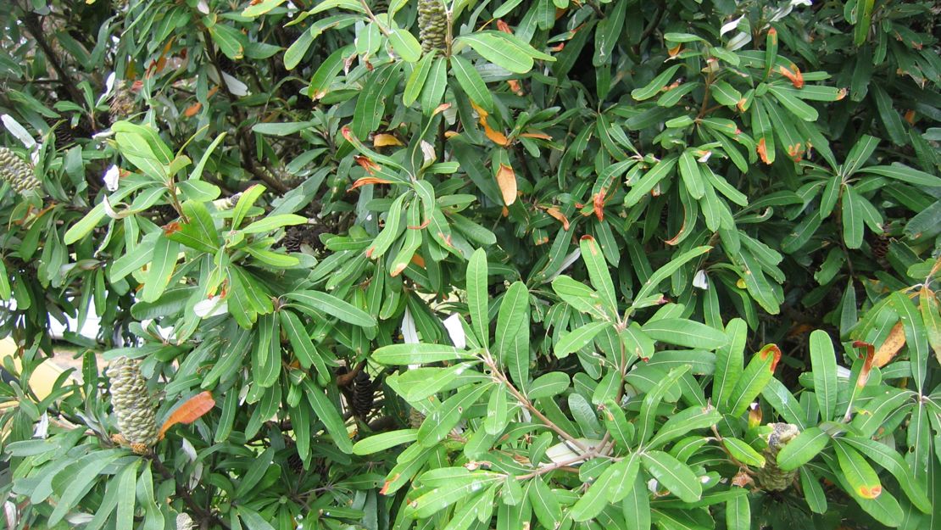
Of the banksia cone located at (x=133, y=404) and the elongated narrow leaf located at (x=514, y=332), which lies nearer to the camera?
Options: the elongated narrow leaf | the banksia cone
the elongated narrow leaf
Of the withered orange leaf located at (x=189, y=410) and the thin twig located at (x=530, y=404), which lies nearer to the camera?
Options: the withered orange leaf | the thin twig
the thin twig
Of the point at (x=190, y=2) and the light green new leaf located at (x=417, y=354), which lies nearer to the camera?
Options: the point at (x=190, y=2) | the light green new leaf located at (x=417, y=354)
the light green new leaf located at (x=417, y=354)
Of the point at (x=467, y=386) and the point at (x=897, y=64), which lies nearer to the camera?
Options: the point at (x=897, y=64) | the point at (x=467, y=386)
the point at (x=467, y=386)
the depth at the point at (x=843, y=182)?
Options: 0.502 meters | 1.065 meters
1.065 meters
